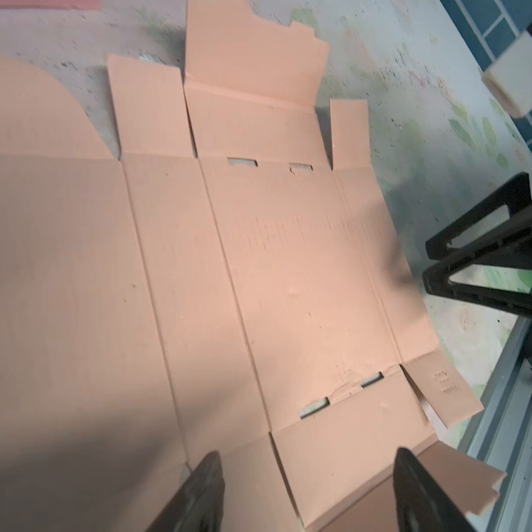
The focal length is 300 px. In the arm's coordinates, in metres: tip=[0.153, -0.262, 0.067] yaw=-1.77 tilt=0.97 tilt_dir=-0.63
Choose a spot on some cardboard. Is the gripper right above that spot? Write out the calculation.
Cardboard: at (132, 311)
Going straight down, the gripper lands at: (239, 450)
Gap right in the picture ≈ -0.054 m
Gap up in the picture ≈ 0.055 m
Picture right, in the arm's axes = (cos(yaw), sin(yaw)) = (cos(-1.77), sin(-1.77)) = (-0.198, -0.980)
Picture up, in the arm's axes = (-sin(yaw), cos(yaw)) = (0.980, -0.198)
Move = gap right × picture right + gap up × picture up = -0.054 × (-0.198, -0.980) + 0.055 × (0.980, -0.198) = (0.065, 0.042) m
New position = tip + move = (0.153, -0.262) + (0.065, 0.042) = (0.218, -0.220) m
Length of the move = √(0.065² + 0.042²) = 0.077 m
Lined up (within 0.02 m)? 0.077 ≥ 0.02, so no
